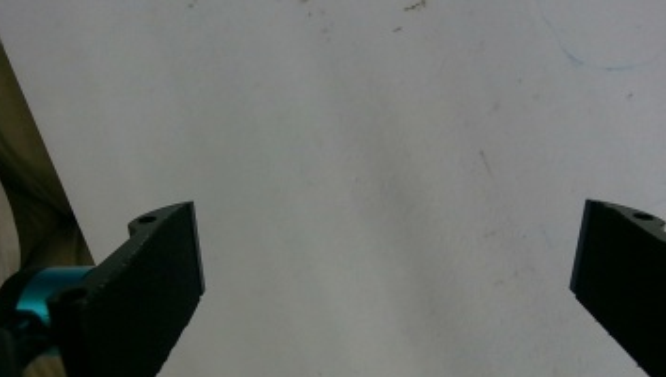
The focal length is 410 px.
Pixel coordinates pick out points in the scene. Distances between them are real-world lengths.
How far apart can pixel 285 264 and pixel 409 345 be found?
0.083 m

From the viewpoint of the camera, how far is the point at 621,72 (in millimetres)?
215

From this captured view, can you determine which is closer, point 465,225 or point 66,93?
point 465,225

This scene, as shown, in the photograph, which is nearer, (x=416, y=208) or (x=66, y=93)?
(x=416, y=208)

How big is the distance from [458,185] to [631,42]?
11.9 centimetres

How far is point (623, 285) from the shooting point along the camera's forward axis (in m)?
0.083

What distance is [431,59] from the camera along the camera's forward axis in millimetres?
227

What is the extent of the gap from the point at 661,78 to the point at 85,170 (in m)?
0.331

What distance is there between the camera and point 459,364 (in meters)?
0.224

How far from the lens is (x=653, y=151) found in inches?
8.38

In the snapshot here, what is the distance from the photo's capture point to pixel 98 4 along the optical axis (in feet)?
0.826

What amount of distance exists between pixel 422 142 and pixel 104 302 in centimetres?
19.0

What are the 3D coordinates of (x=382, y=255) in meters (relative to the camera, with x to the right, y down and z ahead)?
(0.028, 0.037, 0.229)

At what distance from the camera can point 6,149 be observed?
382mm

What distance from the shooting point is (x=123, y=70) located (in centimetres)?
24.9

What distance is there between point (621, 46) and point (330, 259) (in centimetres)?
19.6

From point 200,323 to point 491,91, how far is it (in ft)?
0.697

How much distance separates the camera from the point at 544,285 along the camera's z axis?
219 millimetres

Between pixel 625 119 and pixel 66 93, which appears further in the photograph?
pixel 66 93

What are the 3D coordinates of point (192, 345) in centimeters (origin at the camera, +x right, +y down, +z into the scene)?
(-8.3, 9.3, 24.2)

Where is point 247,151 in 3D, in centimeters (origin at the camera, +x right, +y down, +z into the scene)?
(-4.9, -2.1, 23.8)
